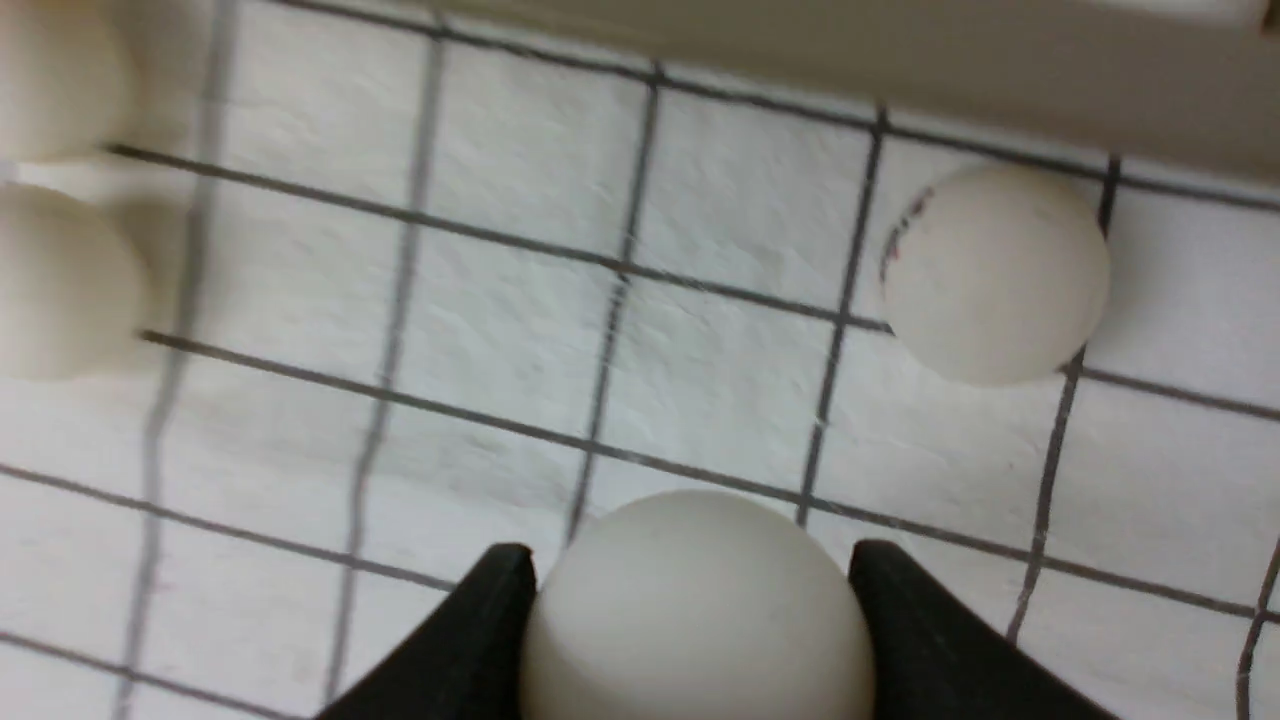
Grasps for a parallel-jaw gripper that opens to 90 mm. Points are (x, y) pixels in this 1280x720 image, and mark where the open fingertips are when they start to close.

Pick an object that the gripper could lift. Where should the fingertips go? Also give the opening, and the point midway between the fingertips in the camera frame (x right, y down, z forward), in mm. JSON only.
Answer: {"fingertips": [[945, 128], [999, 436]], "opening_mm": 63, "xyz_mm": [63, -19, 183]}

